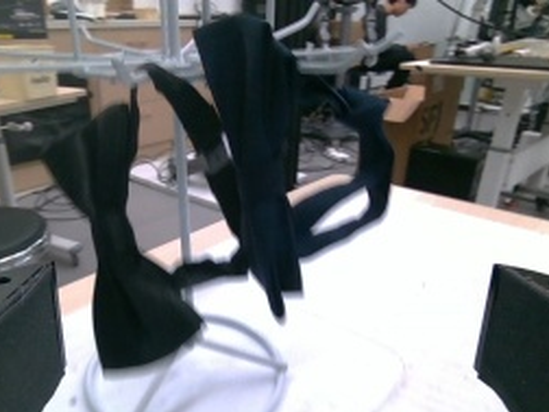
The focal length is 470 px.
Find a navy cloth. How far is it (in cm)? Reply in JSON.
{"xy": [147, 321], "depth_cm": 19.4}
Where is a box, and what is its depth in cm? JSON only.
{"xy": [419, 118], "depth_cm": 218.7}
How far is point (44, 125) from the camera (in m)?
2.644
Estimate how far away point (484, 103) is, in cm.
401.5
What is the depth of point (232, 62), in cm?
17.4
